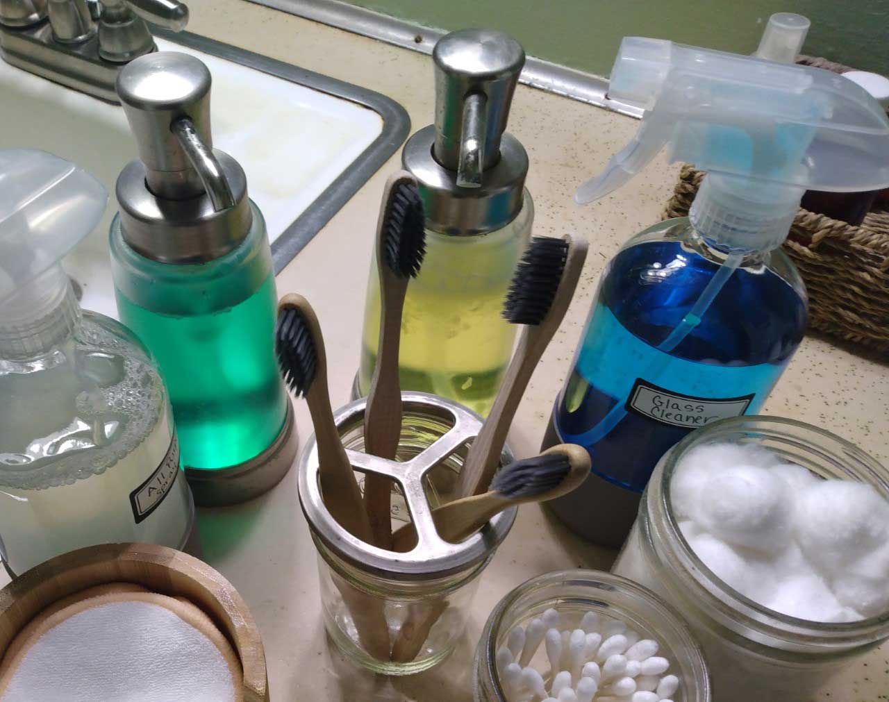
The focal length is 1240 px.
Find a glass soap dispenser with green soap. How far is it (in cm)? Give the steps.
Pixel: (199, 283)
Edges: (149, 56), (245, 497)
Size in the image = sqrt((245 - 149)^2 + (497 - 56)^2) = 451 px
True size ≈ 16.7 cm
Distance = focal length * true size / size in the image = 1240 * 16.7 / 451 = 45.9 cm
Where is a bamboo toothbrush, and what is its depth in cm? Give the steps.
Pixel: (391, 307)
Edges: (375, 544), (405, 171)
Size in the image = sqrt((405 - 375)^2 + (544 - 171)^2) = 374 px
True size ≈ 13.0 cm
Distance = focal length * true size / size in the image = 1240 * 13.0 / 374 = 43.1 cm
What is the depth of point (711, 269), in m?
0.48
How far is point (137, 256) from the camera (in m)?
0.45
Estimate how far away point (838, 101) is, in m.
0.43
